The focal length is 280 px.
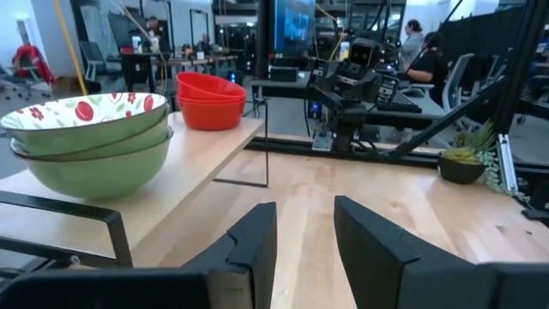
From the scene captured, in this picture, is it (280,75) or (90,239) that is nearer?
(90,239)

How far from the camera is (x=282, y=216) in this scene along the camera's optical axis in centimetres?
49.4

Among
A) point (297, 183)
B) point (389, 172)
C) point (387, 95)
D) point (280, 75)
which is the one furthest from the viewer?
point (280, 75)

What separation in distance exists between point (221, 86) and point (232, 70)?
17.882 feet

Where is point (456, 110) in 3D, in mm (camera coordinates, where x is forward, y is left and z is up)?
(671, -438, 115)

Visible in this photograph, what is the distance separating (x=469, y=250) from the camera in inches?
16.62

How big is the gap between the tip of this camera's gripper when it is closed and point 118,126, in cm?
15.5

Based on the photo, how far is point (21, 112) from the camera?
0.751 feet

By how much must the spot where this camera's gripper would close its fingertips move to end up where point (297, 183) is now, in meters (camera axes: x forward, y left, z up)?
(0.508, -0.035, -0.038)

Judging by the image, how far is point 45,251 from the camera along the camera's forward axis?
194 millimetres

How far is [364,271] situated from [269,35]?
1153 millimetres

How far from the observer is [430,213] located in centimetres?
51.7

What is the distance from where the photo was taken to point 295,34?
126.6cm

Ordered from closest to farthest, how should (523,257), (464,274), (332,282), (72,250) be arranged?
(464,274), (72,250), (332,282), (523,257)

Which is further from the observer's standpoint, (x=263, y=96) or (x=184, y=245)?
(x=263, y=96)

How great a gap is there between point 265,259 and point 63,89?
635.3 centimetres

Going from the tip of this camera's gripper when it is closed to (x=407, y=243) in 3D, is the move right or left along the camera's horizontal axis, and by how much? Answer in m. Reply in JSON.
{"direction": "right", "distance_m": 0.022}

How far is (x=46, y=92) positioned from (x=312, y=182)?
6.100 m

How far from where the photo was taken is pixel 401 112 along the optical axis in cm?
103.6

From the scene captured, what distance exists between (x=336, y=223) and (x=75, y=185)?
0.201 meters

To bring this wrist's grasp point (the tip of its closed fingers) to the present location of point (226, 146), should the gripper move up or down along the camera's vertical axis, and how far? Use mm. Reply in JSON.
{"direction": "up", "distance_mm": 35}

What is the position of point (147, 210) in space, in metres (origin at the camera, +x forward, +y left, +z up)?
(0.240, 0.113, -0.046)

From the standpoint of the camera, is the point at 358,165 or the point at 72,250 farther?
the point at 358,165

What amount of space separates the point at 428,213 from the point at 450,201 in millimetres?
84

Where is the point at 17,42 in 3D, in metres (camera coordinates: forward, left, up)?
(4.594, 4.324, 1.917)

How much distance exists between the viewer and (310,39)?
4.825ft

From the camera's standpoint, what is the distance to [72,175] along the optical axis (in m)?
0.197
